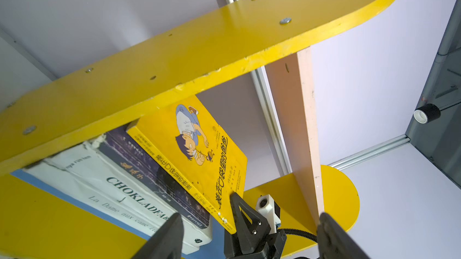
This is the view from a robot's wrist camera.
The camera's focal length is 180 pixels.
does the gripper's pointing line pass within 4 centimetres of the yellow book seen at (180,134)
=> No
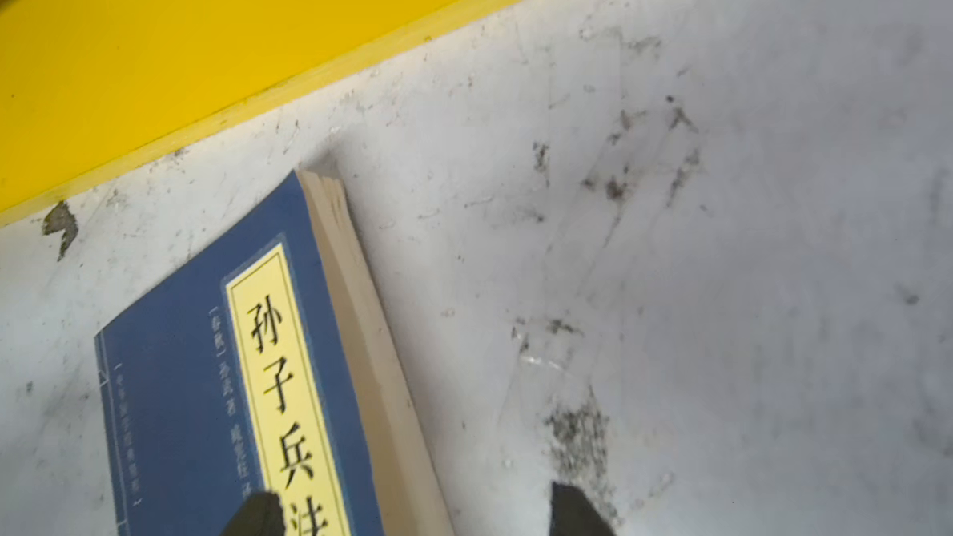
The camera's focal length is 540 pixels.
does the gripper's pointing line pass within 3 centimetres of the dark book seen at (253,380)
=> No
